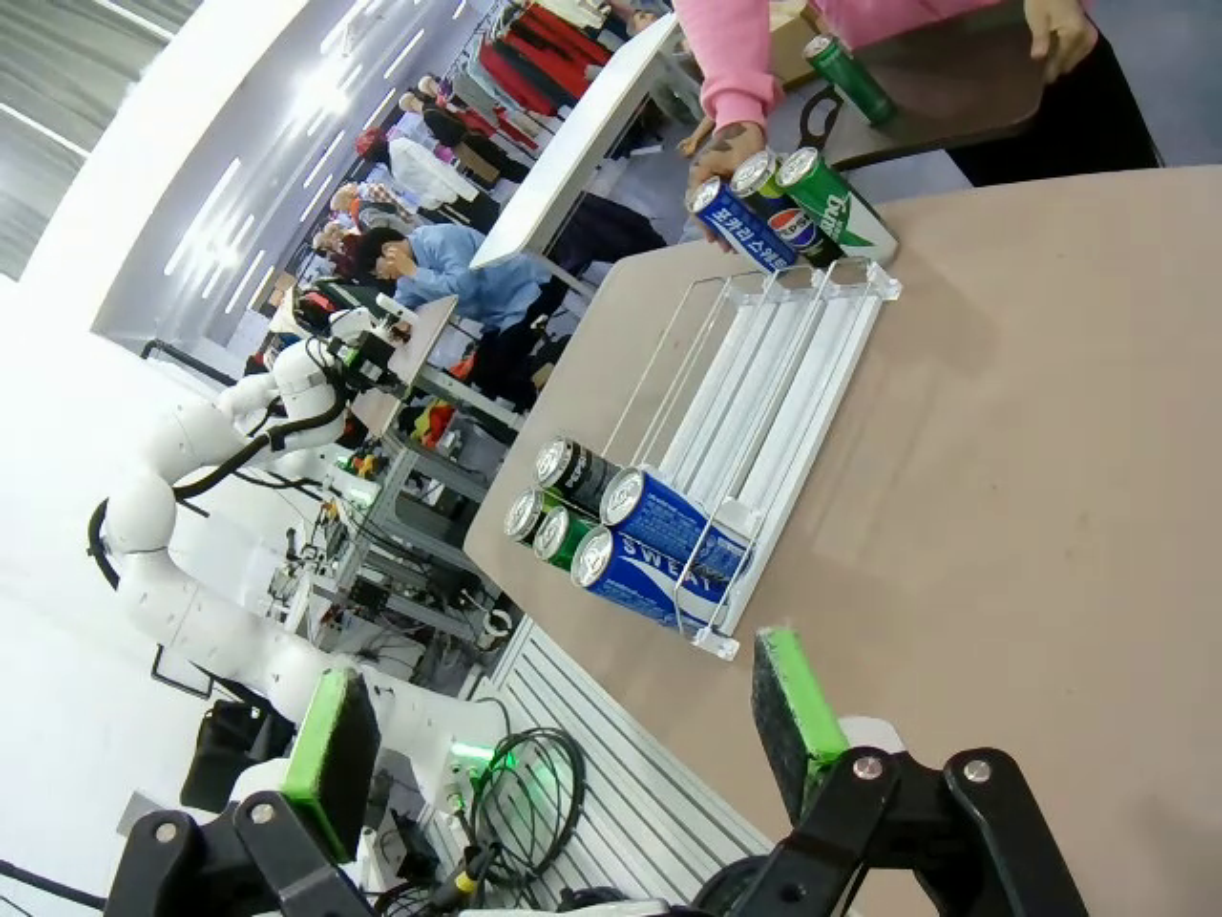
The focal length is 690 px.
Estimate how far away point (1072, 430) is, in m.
0.400
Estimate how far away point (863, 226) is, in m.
0.600
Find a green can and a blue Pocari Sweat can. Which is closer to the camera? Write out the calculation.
Green can: pixel (562, 530), depth ≈ 60.4 cm
Blue Pocari Sweat can: pixel (642, 507), depth ≈ 53.1 cm
Comparison: 53.1 < 60.4
Closer: blue Pocari Sweat can
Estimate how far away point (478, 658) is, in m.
2.924
